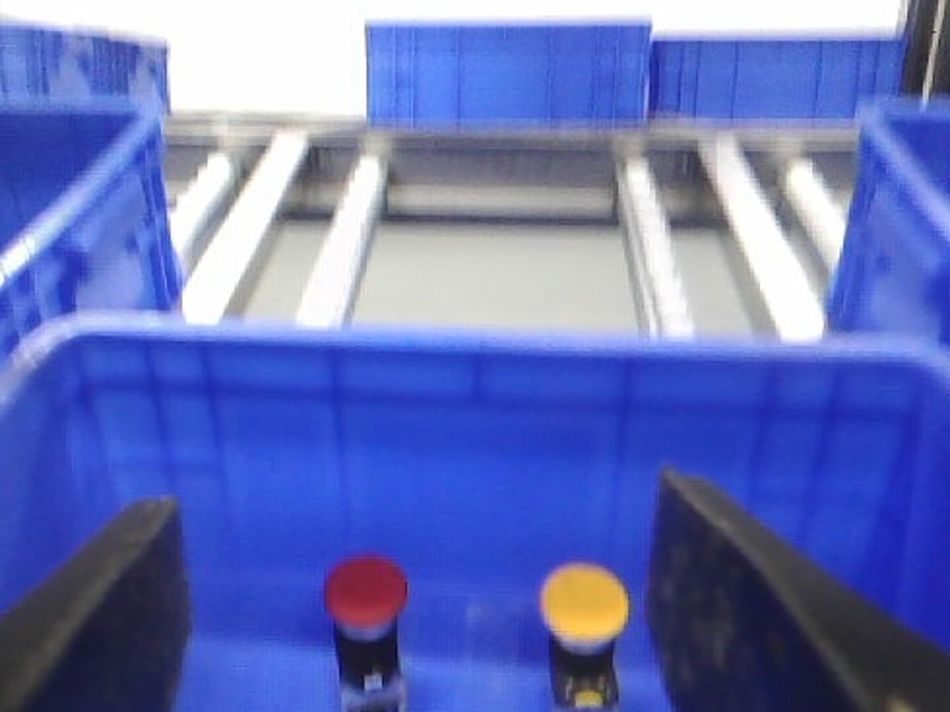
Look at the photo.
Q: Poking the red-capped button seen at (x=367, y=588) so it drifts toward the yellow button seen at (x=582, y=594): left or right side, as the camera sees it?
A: left
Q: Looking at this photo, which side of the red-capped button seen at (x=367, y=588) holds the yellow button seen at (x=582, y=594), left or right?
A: right
